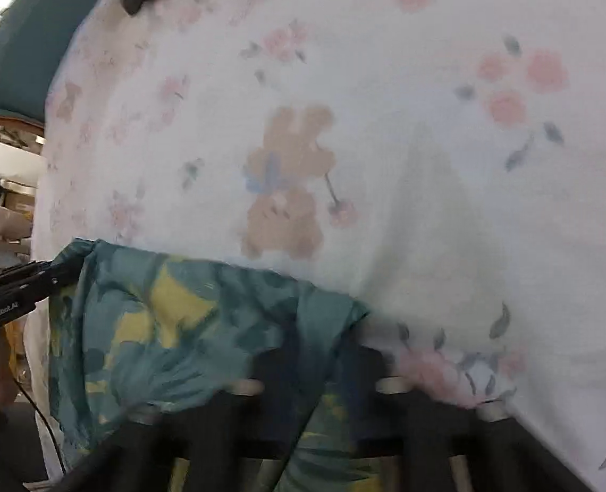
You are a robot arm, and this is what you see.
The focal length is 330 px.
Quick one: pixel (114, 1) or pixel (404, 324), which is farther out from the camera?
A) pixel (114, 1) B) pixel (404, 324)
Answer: A
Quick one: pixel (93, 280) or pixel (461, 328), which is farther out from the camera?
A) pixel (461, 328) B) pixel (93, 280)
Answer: B
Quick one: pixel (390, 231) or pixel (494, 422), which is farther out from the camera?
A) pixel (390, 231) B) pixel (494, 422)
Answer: A
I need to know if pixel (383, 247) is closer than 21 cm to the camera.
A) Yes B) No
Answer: A
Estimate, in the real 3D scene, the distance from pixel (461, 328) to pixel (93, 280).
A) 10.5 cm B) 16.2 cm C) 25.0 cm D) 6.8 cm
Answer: C
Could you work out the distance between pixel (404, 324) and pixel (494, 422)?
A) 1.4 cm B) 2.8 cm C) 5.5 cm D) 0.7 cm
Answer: C
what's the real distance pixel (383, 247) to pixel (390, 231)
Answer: 0.7 cm
